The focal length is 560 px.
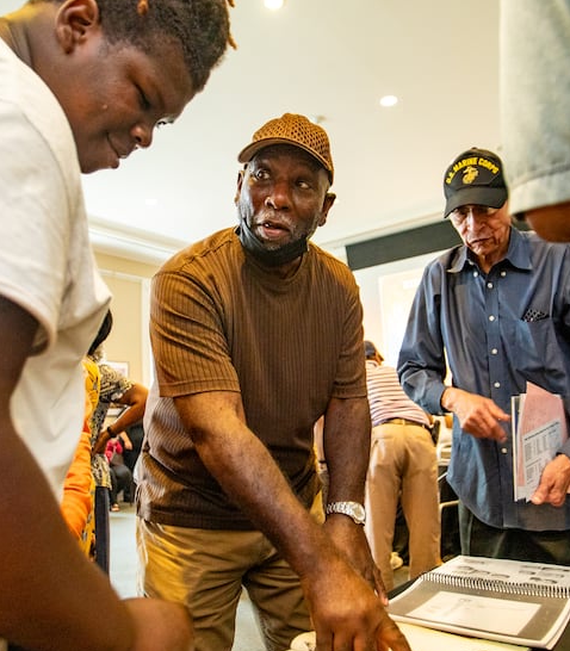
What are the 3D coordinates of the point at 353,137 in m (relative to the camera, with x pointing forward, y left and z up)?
(5.50, -0.66, 1.82)

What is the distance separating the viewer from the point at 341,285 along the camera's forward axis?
4.94 ft

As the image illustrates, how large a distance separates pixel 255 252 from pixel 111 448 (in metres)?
5.58

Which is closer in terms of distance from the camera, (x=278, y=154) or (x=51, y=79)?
(x=51, y=79)

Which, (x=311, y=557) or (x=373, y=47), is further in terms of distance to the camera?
(x=373, y=47)

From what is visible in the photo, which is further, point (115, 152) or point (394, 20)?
point (394, 20)

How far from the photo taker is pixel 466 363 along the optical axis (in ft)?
5.78

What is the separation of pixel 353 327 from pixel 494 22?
3.46m

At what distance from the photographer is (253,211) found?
4.51ft

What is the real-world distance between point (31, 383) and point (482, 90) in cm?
513

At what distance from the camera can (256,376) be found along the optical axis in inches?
50.5

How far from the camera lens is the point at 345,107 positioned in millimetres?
4969

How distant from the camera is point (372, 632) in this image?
0.81 m

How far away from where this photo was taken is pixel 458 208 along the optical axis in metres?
1.76

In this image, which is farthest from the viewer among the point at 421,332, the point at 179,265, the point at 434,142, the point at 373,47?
the point at 434,142

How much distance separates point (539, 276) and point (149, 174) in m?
5.01

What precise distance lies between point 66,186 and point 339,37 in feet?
13.5

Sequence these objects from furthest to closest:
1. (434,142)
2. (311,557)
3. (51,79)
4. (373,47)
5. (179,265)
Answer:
(434,142) → (373,47) → (179,265) → (311,557) → (51,79)

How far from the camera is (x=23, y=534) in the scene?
1.24 feet

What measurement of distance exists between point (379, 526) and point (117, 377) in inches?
74.0

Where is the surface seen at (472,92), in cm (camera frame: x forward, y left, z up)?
(483, -159, 197)

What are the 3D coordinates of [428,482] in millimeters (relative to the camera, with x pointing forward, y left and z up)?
(3441, -873, -955)

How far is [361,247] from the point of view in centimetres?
834
